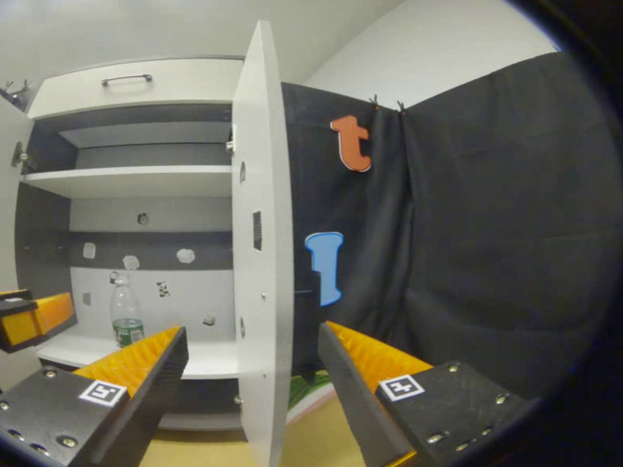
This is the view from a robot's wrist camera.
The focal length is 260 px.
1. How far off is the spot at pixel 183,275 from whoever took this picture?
63.1 centimeters
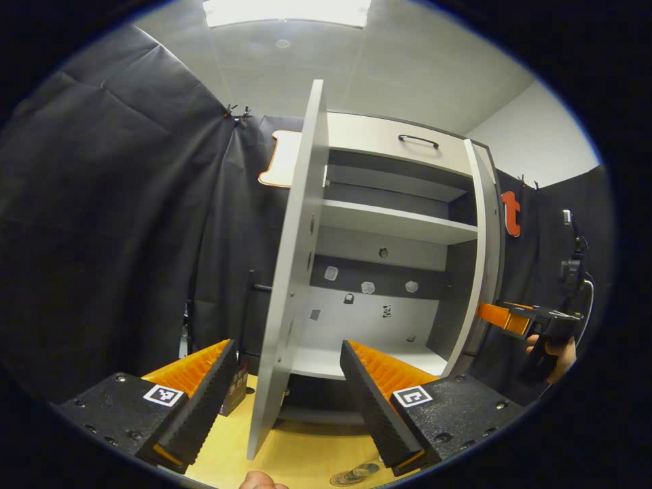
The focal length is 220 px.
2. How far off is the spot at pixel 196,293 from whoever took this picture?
65.4 centimeters
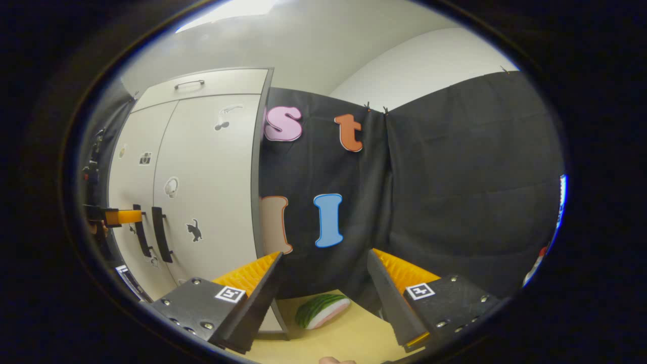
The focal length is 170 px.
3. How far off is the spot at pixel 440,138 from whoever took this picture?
67.5 centimeters
